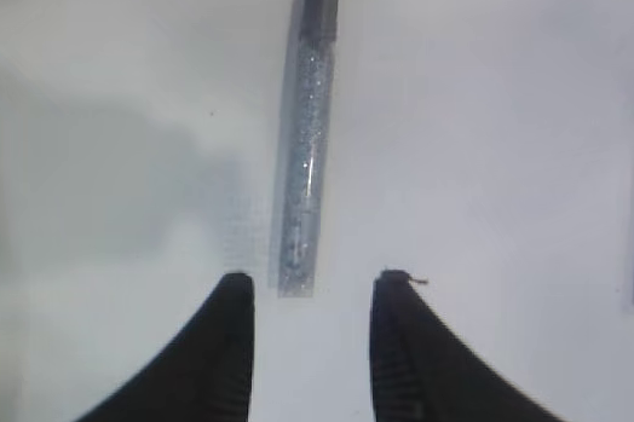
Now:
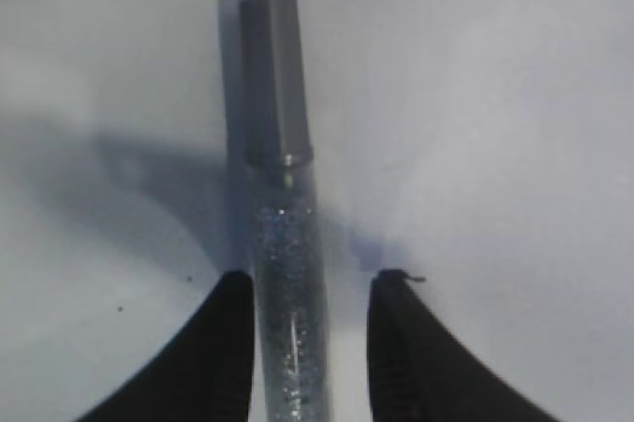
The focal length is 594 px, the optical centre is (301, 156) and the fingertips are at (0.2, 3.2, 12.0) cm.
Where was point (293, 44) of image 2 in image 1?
out of view
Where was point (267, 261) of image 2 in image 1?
[303, 89]
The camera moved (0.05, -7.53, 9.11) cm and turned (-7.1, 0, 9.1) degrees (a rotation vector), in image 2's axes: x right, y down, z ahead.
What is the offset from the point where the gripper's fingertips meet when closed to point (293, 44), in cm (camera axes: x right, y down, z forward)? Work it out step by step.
In image 1: out of view, so can't triangulate
Depth by eye ≈ 11.6 cm
Right of the camera = (x - centre x) * depth / focal length = (293 - 301) * 11.6 / 594 = -0.2 cm
Down from the camera = (y - centre y) * depth / focal length = (44 - 156) * 11.6 / 594 = -2.2 cm
From the fingertips = (right, down, depth) - fingertips = (-0.2, -2.2, 11.6) - (0.2, 3.2, 12.0) = (-0.4, -5.4, -0.4) cm
Between the fingers? no
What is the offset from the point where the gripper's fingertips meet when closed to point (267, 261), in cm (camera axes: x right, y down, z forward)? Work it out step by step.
In image 1: (303, 89)
Lens distortion: small
Corrected for the turn = (303, 89) rotated by (7.1, 0, -9.1) degrees = (286, 14)
Disparity in y = 14 - 261 = -247 px
Pixels from centre = 14 - 156 = -142 px
Depth = (focal length * move down - pixels from centre * move ahead) / disparity = (594 * (-7.53) - (-142) * 9.11) / (-247) = (-4472.82 - (-1293.62)) / (-247) = -3179.2 / (-247) = 12.9 cm
Right of the camera = (x - centre x) * depth / focal length = (267 - 301) * 12.9 / 594 = -0.7 cm
Down from the camera = (y - centre y) * depth / focal length = (261 - 156) * 12.9 / 594 = 2.3 cm
From the fingertips = (right, down, depth) - fingertips = (-0.7, 2.3, 12.9) - (0.2, 3.2, 12.0) = (-0.9, -0.9, 0.9) cm
Between the fingers? maybe
